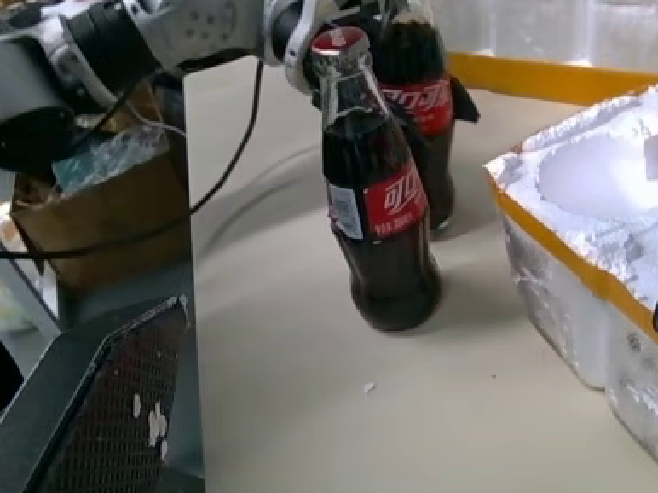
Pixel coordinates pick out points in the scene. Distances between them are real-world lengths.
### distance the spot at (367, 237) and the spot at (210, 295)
About 16.0 cm, straight-line.

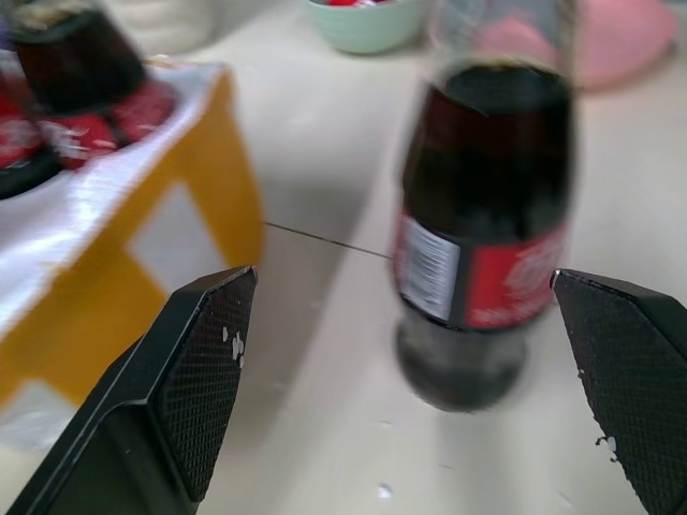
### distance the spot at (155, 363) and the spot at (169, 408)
About 0.7 cm, straight-line.

